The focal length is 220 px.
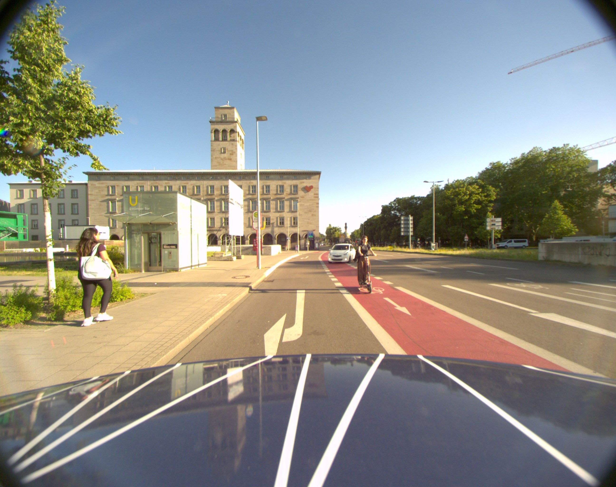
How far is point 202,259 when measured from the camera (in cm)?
1403

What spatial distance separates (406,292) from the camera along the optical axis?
7.07m

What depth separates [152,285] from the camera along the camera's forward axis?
8.22 meters

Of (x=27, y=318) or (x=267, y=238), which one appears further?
(x=267, y=238)

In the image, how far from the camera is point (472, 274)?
10.0 m

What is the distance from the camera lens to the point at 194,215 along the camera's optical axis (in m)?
13.2

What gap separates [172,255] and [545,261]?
20422 millimetres

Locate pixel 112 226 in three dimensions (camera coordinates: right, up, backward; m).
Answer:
(-50.23, 5.05, -55.14)

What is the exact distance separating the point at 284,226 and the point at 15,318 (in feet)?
172

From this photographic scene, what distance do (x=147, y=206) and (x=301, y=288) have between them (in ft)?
30.8

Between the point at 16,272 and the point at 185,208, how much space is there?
29.6ft

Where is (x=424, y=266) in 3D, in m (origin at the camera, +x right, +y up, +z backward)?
(7.14, -1.29, -13.42)

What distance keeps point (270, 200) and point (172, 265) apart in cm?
4659

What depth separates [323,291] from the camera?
761 centimetres

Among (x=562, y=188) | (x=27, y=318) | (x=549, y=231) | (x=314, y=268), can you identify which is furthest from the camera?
(x=562, y=188)

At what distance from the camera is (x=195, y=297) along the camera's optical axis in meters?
6.56

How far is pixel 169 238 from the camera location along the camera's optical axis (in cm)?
1131

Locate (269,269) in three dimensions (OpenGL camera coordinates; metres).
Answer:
(-2.34, -1.40, -12.85)

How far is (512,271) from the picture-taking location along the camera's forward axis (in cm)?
1035

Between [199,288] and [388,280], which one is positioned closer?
[199,288]

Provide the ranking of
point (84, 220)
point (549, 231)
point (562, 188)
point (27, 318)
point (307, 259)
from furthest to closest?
point (84, 220) > point (562, 188) > point (549, 231) > point (307, 259) > point (27, 318)

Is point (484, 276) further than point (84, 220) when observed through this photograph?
No

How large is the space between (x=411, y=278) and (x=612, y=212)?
6485cm
